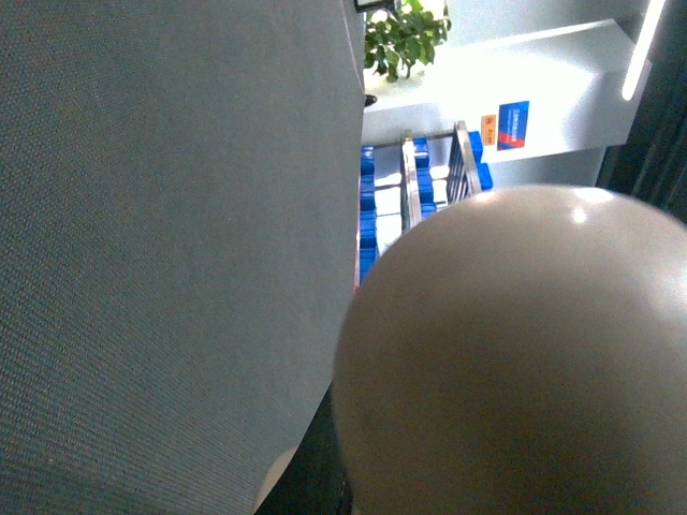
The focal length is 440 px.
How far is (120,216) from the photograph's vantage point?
21.3 centimetres

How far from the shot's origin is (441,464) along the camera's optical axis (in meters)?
0.060

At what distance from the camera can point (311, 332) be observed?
525 mm

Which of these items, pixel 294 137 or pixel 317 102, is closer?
pixel 294 137

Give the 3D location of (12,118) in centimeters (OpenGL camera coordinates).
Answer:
(-13.0, 5.7, -16.3)

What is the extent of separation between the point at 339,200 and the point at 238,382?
0.526 meters

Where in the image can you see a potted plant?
(407, 37)

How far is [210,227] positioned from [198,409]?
0.121 m

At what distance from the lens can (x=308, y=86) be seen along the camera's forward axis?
0.652 m

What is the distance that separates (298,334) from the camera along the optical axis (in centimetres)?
47.1

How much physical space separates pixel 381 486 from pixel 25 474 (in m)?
0.158

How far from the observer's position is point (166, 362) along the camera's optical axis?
0.238 m

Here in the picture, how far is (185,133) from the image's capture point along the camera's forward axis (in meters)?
0.281

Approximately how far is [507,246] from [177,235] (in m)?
0.236

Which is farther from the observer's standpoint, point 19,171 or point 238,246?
point 238,246

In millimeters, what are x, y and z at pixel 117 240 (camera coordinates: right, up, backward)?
(-116, 13, -209)

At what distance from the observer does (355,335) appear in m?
0.073

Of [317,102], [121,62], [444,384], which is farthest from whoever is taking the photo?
[317,102]
